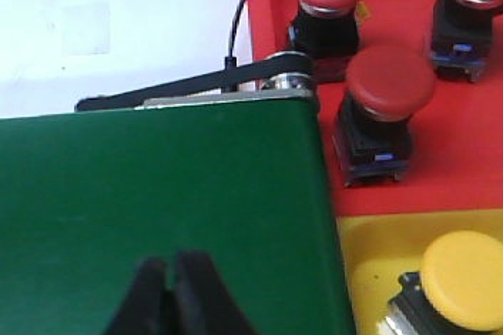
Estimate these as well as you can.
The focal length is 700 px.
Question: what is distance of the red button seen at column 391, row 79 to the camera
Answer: Roughly 30.6 centimetres.

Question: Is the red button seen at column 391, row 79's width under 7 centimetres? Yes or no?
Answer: yes

